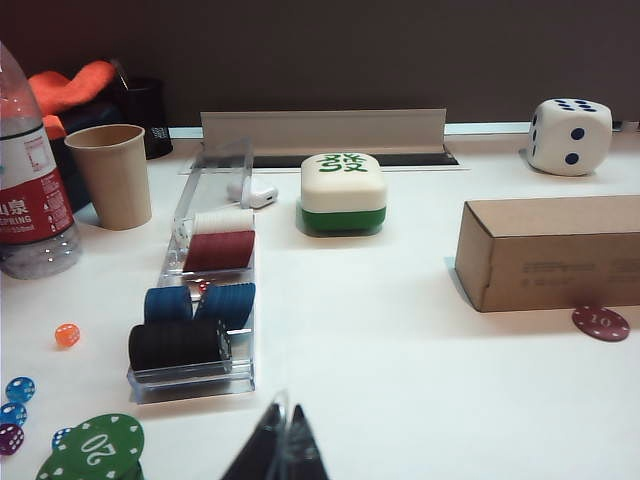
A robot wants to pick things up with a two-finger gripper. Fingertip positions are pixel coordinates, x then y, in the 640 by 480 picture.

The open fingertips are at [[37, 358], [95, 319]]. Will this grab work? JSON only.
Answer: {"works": true}

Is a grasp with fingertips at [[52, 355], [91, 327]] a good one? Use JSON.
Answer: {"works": true}

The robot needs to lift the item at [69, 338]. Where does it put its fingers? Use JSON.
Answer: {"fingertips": [[59, 354], [78, 324]]}

